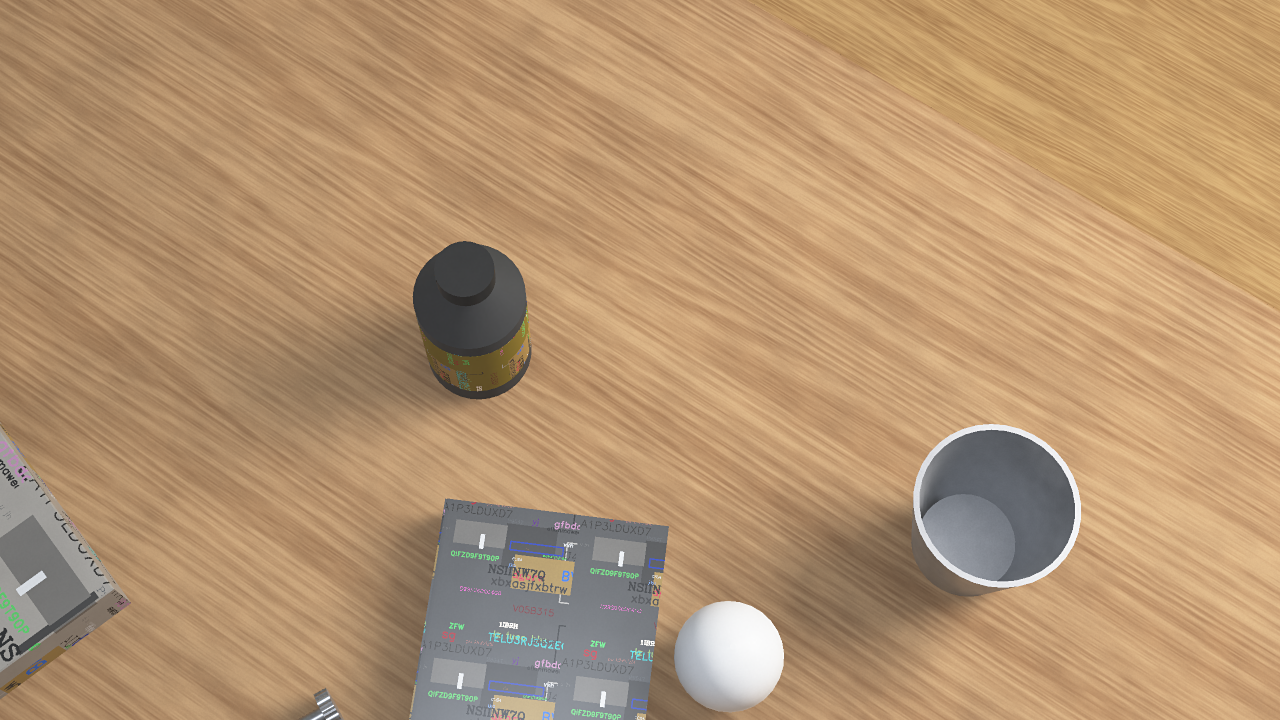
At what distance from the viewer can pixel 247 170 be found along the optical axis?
1048 mm

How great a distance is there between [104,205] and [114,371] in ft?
0.334

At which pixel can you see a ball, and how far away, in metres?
(728, 656), 0.905 metres

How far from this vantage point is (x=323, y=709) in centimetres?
92.5

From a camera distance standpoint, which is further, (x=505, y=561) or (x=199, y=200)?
(x=199, y=200)

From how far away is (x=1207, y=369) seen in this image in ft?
3.348

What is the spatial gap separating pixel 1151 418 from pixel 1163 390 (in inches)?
0.73

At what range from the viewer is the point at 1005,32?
2103mm

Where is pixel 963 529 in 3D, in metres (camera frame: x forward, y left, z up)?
(0.983, -0.176, -0.092)

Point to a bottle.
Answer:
(473, 320)

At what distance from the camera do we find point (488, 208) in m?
1.043

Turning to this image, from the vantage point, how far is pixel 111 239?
1032mm

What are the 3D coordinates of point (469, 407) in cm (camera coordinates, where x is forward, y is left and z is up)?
(100.4, 9.5, -2.6)

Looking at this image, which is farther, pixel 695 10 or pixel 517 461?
pixel 695 10

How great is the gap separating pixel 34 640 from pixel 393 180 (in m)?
0.324

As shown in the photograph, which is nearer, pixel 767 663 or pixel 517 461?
pixel 767 663

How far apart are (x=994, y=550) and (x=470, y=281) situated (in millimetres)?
322

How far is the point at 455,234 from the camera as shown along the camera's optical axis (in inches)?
40.85

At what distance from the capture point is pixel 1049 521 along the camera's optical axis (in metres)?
0.937
